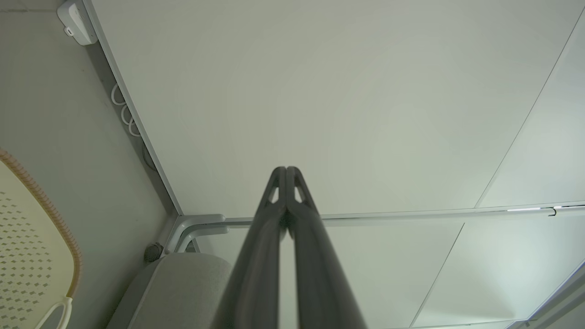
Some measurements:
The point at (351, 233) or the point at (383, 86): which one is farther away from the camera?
The point at (351, 233).

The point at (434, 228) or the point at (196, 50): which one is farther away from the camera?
The point at (434, 228).

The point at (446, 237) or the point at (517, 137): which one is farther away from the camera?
The point at (446, 237).

